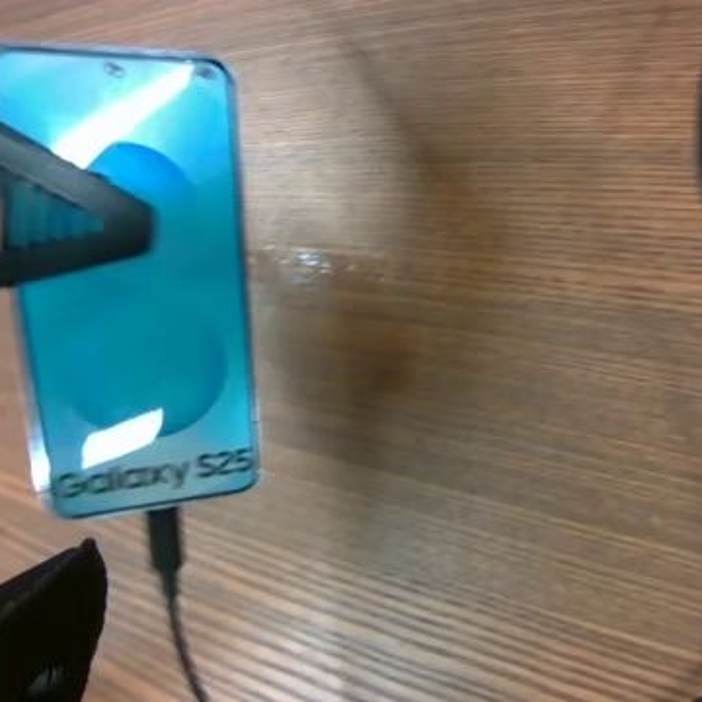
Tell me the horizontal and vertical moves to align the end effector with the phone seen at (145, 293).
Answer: left: 0.083 m, up: 0.005 m
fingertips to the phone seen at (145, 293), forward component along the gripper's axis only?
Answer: about 0.113 m
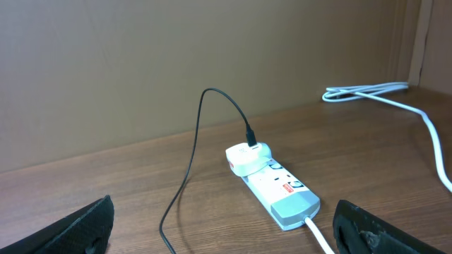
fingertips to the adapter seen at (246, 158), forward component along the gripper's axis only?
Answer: about 0.239 m
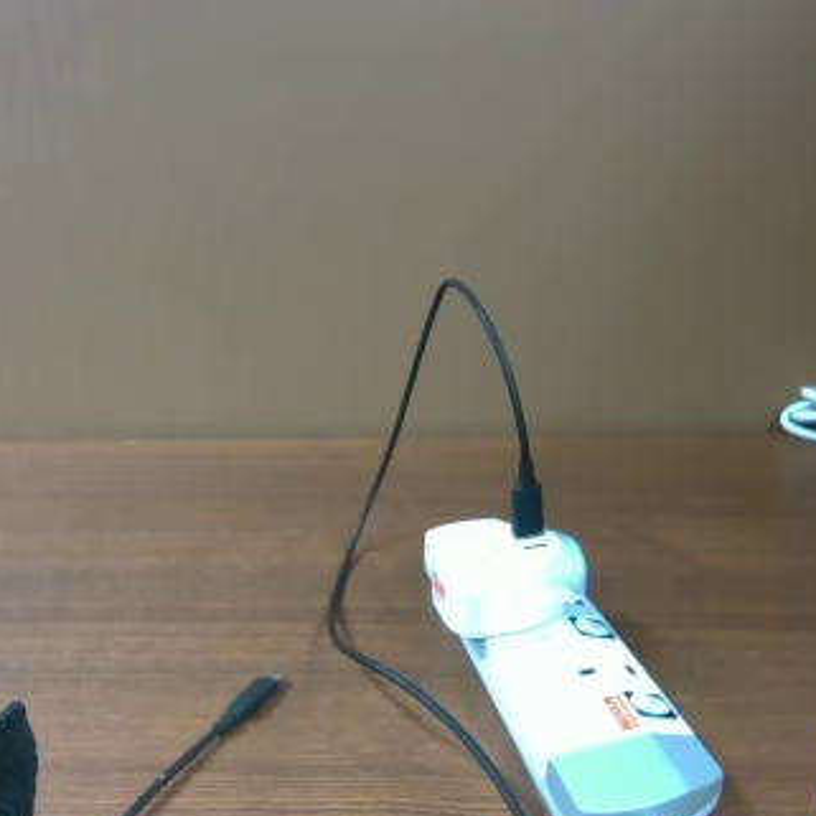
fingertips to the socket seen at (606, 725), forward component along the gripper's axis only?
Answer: about 0.176 m
